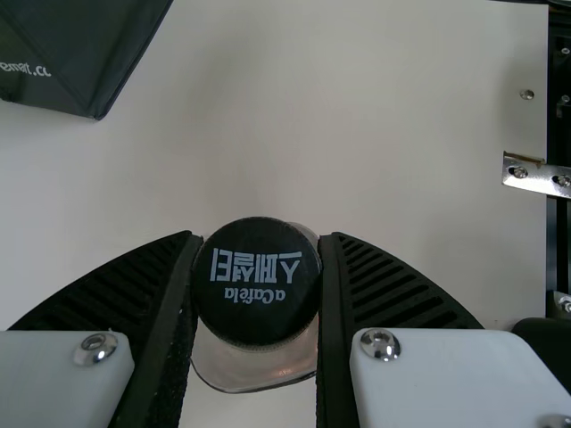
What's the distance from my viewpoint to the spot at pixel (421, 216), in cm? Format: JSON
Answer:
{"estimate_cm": 32.1}
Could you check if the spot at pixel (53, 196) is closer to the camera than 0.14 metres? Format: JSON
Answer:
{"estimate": false}
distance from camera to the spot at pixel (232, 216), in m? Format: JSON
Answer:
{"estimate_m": 0.331}
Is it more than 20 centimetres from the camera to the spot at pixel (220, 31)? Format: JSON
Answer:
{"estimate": true}
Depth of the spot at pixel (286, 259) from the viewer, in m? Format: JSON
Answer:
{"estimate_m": 0.103}
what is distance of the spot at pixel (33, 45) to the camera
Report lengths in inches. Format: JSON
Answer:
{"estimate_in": 12.0}
